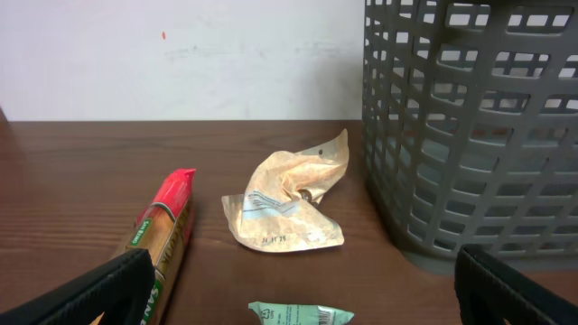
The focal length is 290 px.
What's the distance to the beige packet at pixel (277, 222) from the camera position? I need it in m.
~0.301 meters
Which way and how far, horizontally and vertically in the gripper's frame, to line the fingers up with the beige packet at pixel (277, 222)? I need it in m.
left 0.013 meters, down 0.115 meters
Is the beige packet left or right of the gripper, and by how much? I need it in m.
left 0.013 meters
